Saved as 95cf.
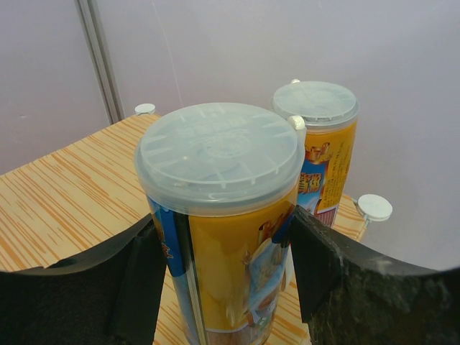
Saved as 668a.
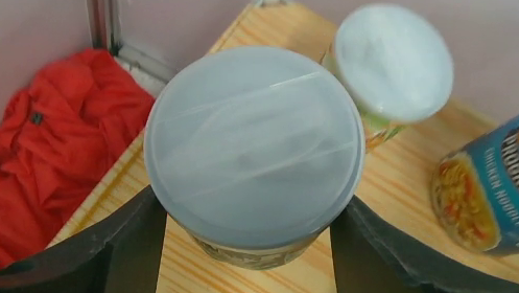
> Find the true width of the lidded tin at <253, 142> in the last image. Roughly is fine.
The real width of the lidded tin at <253, 142> in the last image is roughly 68 mm.
